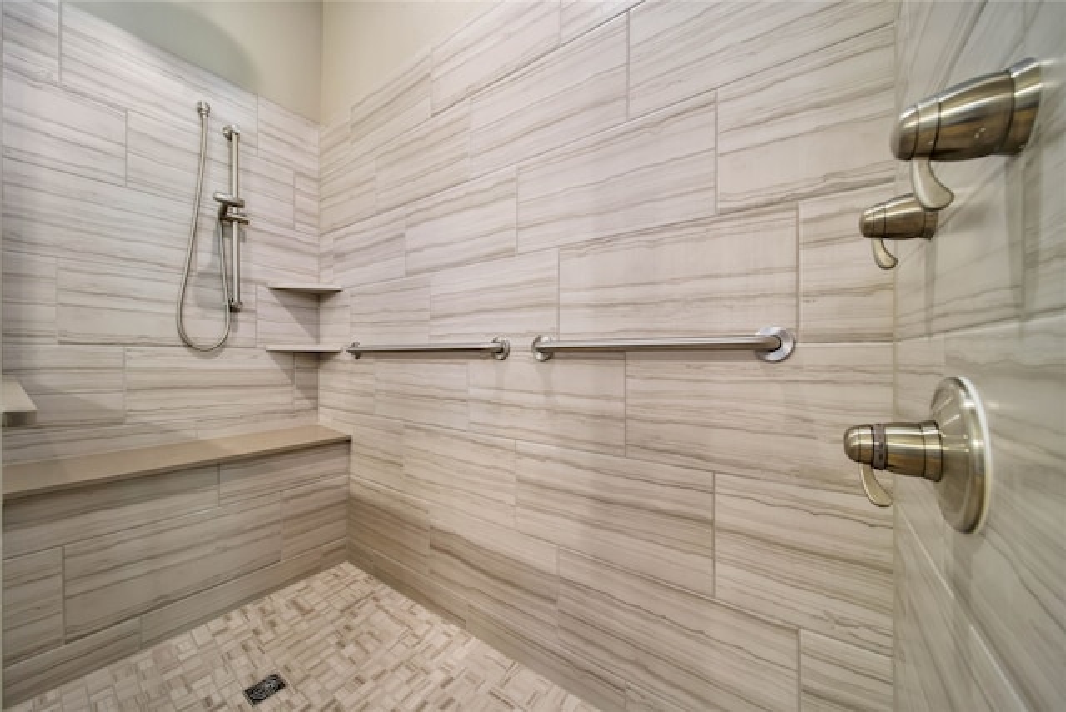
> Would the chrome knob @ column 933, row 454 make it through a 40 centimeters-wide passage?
yep
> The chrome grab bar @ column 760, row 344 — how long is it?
55.2 centimeters
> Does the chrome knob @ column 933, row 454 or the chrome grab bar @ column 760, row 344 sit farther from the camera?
the chrome grab bar
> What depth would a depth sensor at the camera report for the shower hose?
173.1 centimeters
